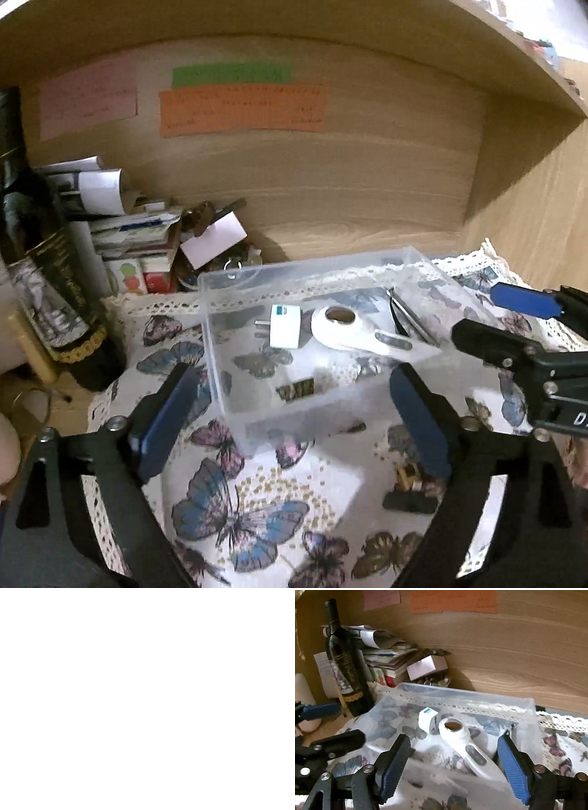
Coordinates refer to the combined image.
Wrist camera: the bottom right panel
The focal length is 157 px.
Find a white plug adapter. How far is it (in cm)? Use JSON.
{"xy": [427, 719], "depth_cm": 27.1}
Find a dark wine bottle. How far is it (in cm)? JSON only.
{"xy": [347, 667], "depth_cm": 27.6}
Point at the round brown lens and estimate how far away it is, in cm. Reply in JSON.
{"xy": [453, 726], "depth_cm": 25.2}
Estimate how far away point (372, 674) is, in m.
0.352
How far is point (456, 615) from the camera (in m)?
0.318
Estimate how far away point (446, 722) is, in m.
0.258
